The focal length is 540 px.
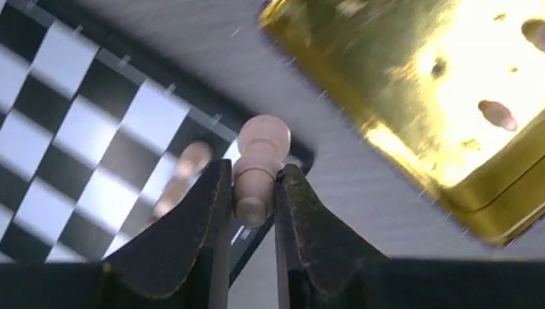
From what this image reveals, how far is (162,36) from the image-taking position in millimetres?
318

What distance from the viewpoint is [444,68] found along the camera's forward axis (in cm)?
30.0

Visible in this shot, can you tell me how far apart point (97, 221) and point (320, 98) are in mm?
160

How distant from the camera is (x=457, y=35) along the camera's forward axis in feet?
0.96

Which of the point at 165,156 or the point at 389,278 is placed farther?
the point at 165,156

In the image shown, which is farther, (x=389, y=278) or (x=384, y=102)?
(x=384, y=102)

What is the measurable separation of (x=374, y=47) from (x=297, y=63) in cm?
6.4

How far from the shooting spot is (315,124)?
322mm

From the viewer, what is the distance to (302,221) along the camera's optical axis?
0.10m

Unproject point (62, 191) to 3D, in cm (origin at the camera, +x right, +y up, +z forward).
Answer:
(-13.3, -2.3, 33.9)

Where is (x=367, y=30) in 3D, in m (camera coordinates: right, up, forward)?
(0.053, 0.070, 0.299)

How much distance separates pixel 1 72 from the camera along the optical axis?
32.0 centimetres

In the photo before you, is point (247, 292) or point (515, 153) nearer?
point (515, 153)

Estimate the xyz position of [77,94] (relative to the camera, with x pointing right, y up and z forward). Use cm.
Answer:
(-11.7, 3.6, 31.8)

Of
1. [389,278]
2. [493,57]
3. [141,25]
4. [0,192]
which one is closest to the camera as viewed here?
[389,278]

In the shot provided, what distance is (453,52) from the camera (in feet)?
0.97

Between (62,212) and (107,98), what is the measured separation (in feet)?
0.27

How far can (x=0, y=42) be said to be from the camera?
1.033 ft

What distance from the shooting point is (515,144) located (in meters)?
0.31

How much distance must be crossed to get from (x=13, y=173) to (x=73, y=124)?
0.06m

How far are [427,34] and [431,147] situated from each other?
0.07 metres

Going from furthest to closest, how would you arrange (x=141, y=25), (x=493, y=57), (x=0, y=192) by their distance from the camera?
(x=0, y=192) > (x=141, y=25) > (x=493, y=57)

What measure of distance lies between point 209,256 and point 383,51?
241 millimetres
